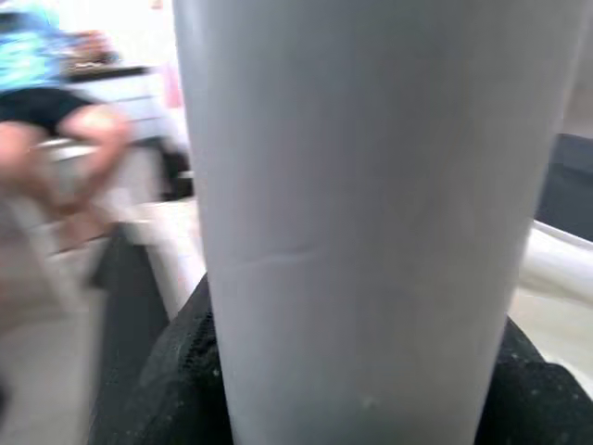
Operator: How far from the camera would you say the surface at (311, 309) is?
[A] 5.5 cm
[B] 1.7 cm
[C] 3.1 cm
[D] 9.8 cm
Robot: A
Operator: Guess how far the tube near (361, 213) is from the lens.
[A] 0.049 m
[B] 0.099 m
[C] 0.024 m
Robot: A
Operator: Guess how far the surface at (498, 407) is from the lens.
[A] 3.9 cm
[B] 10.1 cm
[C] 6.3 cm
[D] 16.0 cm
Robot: C
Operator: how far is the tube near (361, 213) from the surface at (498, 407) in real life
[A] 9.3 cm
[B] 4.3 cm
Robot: B
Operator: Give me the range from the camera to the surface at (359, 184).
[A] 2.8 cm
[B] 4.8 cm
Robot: B
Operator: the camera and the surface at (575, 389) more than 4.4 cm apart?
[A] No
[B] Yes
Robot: B
